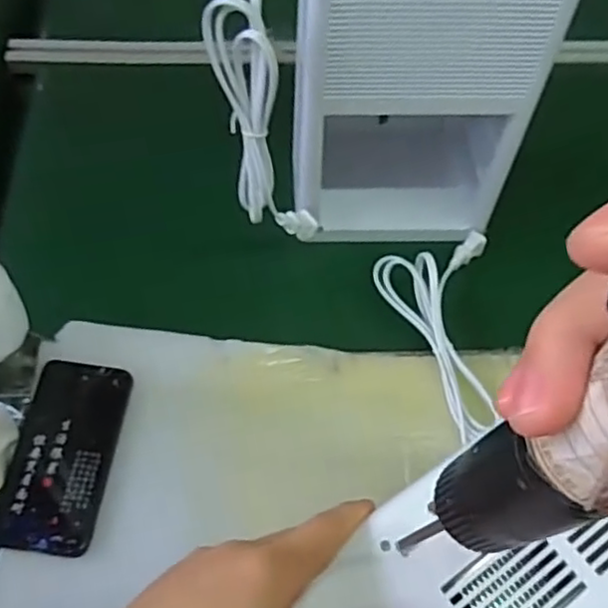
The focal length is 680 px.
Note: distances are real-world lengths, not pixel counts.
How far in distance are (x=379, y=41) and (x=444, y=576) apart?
389mm

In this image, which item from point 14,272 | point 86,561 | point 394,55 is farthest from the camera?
point 14,272

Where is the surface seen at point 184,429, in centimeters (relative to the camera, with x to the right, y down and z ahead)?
(-10.1, 10.7, 56.4)

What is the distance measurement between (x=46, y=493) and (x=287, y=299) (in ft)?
1.341

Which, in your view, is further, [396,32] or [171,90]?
[171,90]

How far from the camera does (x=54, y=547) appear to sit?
1.588ft

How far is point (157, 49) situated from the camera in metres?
0.822

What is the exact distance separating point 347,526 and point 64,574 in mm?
277

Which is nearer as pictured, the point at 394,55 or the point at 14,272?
the point at 394,55

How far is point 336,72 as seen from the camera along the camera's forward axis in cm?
54.5

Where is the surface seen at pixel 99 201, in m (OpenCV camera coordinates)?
(-0.237, -0.114, 0.790)

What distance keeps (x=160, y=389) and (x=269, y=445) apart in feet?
0.341

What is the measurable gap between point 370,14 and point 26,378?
39.2 cm

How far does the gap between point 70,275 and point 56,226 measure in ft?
0.184

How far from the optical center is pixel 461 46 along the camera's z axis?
535 mm

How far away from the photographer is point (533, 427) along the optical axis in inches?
5.81

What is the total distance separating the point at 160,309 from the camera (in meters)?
0.819

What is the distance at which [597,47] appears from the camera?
57.1 cm

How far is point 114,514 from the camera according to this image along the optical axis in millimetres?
514

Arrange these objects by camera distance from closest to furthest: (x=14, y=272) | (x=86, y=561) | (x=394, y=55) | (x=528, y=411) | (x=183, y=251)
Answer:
(x=528, y=411) → (x=86, y=561) → (x=394, y=55) → (x=14, y=272) → (x=183, y=251)

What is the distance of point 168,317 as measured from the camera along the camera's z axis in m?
0.823

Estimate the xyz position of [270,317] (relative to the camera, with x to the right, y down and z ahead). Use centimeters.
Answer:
(-4.3, 2.0, 84.2)
